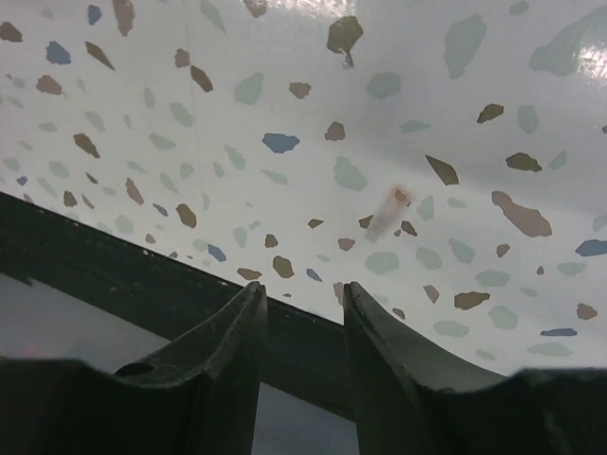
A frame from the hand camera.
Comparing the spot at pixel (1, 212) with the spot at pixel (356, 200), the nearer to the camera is the spot at pixel (356, 200).
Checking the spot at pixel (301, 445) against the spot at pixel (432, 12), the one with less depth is the spot at pixel (432, 12).
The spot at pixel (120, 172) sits 27.0 centimetres from the camera.
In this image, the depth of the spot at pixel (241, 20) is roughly 17.5 centimetres.
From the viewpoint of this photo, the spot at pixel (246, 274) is 28.5 centimetres away.
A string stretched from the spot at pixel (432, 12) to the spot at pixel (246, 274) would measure 19.4 centimetres.
